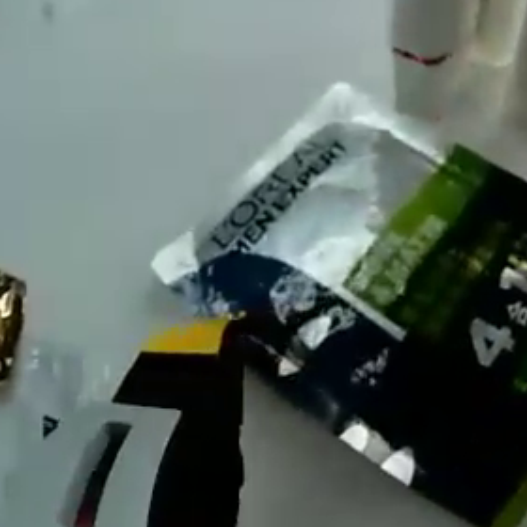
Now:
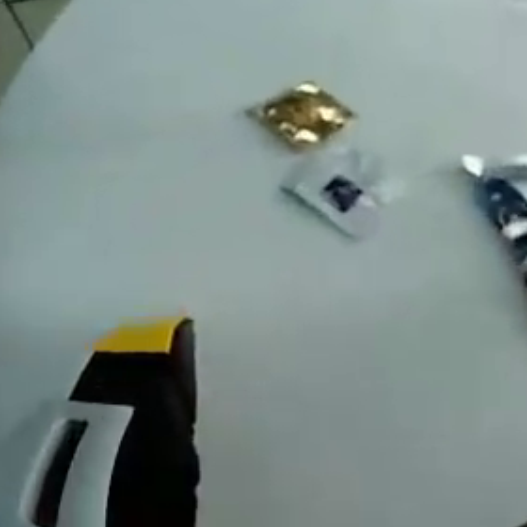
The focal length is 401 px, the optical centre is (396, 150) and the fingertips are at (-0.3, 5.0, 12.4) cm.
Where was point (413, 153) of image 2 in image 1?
[104, 302]
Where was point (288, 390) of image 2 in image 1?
out of view
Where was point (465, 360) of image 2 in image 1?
out of view
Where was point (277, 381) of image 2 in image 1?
out of view
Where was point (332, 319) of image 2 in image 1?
out of view
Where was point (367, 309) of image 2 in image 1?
out of view
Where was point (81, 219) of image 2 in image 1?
out of view
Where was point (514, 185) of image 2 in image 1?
[262, 244]
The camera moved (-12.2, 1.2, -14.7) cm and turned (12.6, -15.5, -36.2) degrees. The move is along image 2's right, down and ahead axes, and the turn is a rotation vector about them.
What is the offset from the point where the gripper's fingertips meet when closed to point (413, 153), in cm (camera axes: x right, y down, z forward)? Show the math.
Same point in image 1: (104, 302)
Lens distortion: too large to triangulate
Depth ~ 29.2 cm
Right of the camera = (x - centre x) * depth / focal length = (413 - 396) * 29.2 / 401 = 1.2 cm
Down from the camera = (y - centre y) * depth / focal length = (153 - 150) * 29.2 / 401 = 0.2 cm
From the fingertips = (right, down, depth) - fingertips = (1.2, 0.2, 29.2) - (-0.3, 5.0, 12.4) = (1.5, -4.8, 16.8) cm
Between the fingers? no
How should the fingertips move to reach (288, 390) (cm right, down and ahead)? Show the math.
Same point in image 1: out of view, so can't triangulate
Depth ~ 15.8 cm
Right of the camera ~ -5.0 cm
Down from the camera ~ 11.2 cm
From the fingertips = (right, down, depth) - fingertips = (-5.0, 11.2, 15.8) - (-0.3, 5.0, 12.4) = (-4.7, 6.2, 3.4) cm
Between the fingers? no
